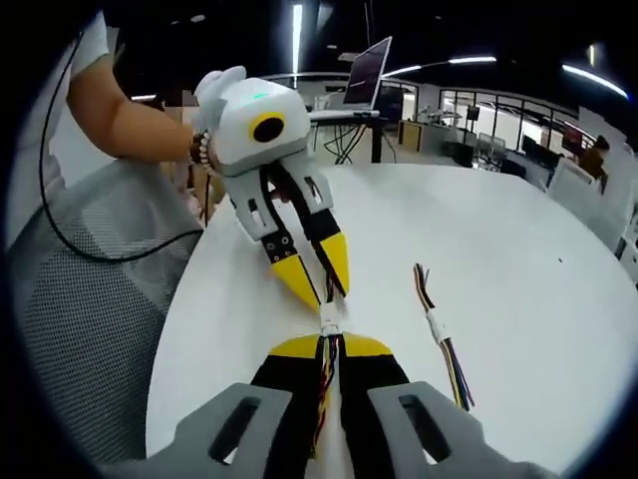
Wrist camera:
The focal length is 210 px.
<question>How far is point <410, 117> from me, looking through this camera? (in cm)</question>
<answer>About 494.9 centimeters.</answer>
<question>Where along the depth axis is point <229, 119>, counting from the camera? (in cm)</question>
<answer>About 10.7 centimeters.</answer>
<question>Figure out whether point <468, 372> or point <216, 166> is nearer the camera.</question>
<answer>Point <468, 372>.</answer>
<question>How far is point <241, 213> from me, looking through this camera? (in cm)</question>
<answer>About 15.7 centimeters.</answer>
